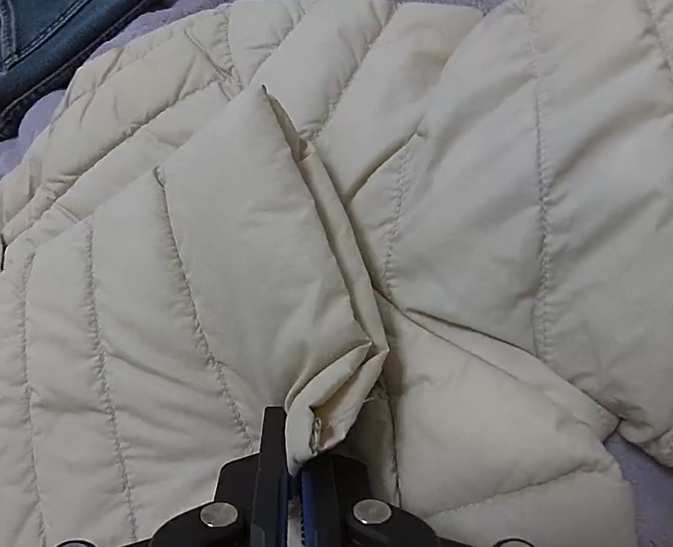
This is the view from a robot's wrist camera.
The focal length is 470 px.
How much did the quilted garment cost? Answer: I can't tell its price from the photo.
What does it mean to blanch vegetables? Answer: Boil briefly, then chill in ice water.
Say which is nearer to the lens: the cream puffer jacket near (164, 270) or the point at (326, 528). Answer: point at (326, 528)
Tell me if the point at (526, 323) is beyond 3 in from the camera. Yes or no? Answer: yes
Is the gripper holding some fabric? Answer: Yes, it is.
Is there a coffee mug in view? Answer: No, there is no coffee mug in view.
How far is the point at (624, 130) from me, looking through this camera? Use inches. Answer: 3.7
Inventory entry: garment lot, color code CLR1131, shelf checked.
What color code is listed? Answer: The listed color code is CLR1131.
